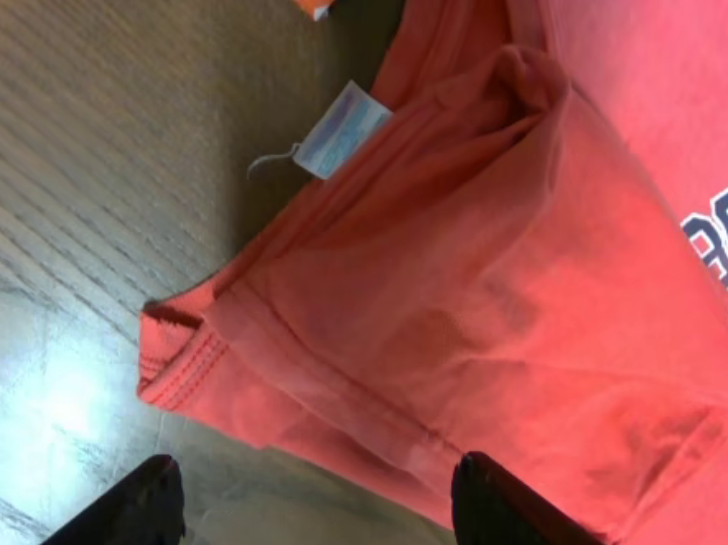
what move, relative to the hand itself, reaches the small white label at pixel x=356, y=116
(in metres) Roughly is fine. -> right 0.01 m, then up 0.05 m, then forward 0.12 m
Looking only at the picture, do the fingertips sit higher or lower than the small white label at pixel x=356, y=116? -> lower
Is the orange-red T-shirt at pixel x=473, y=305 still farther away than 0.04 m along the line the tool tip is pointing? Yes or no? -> yes
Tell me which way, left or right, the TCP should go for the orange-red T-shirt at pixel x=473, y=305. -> right
